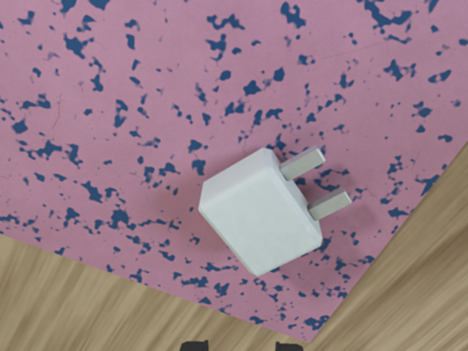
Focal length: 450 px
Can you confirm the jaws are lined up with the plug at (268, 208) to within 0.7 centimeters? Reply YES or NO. NO
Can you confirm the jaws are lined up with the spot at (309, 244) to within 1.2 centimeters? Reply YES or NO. NO
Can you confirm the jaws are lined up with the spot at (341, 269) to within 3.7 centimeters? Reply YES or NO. NO
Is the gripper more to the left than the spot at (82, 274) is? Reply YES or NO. NO
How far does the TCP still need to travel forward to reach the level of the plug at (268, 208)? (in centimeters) 5.2 centimeters
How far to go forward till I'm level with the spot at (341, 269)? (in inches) 2.9 inches
